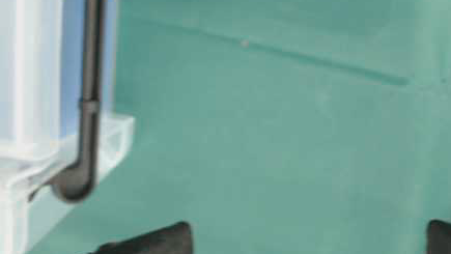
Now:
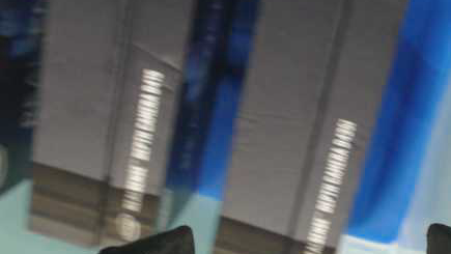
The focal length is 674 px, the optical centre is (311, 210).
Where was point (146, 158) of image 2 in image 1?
out of view
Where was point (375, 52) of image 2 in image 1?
out of view
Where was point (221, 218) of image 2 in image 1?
out of view
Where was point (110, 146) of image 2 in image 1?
out of view
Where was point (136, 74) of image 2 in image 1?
out of view
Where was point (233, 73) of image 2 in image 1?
out of view
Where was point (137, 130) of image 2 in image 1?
out of view
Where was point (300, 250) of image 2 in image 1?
out of view
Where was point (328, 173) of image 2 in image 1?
out of view
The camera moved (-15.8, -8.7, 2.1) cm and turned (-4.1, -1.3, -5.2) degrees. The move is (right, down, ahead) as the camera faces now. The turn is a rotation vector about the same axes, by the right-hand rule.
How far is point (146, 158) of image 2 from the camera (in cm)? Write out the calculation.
Match in image 1: out of view, so can't triangulate
Depth: about 27.3 cm
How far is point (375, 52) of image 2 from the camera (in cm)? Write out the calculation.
Match in image 1: out of view, so can't triangulate
Depth: about 24.7 cm
